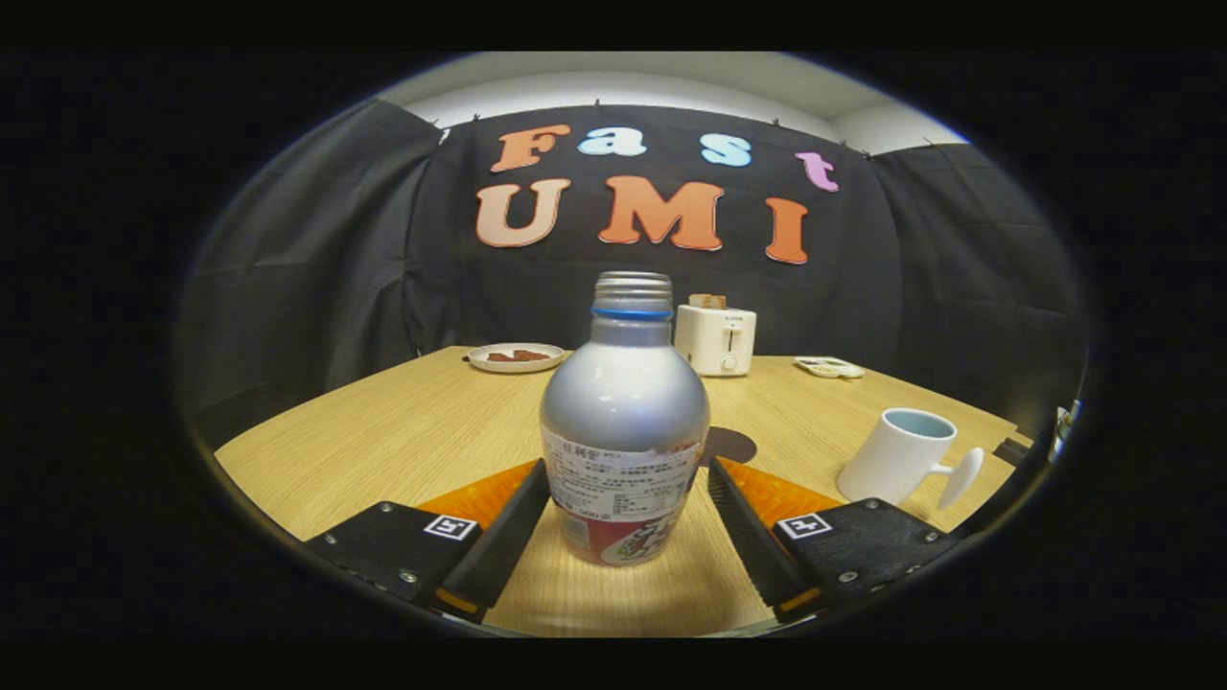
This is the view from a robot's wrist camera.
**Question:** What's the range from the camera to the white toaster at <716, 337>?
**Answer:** Maybe 52.7 cm.

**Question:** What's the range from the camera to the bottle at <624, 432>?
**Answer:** Maybe 9.6 cm.

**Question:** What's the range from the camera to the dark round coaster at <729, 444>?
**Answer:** Maybe 28.0 cm.

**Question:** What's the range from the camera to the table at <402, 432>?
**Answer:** Maybe 25.3 cm.

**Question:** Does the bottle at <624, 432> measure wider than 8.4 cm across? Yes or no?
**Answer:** No

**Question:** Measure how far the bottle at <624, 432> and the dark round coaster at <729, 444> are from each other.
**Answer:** roughly 22.3 cm

